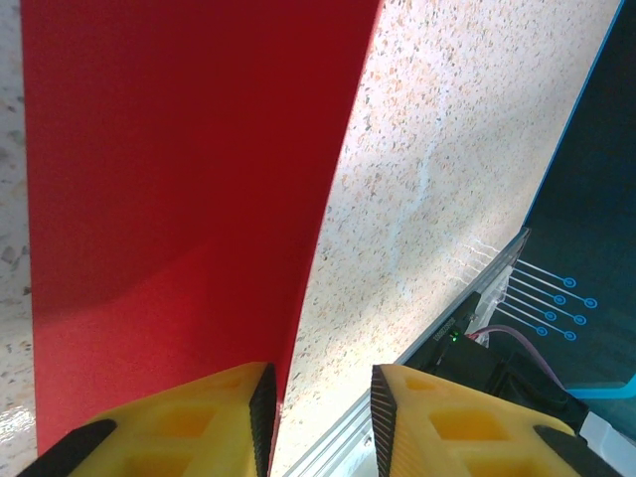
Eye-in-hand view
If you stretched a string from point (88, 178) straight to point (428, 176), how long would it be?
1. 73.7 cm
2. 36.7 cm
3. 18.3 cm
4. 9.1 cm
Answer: 3.
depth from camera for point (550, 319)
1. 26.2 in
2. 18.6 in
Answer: 1.
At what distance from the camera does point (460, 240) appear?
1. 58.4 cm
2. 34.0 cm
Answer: 2.
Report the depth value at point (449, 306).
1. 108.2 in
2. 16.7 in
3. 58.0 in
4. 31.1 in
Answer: 2.
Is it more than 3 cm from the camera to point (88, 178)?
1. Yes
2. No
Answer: 1.
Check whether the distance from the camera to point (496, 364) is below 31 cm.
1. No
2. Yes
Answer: 1.
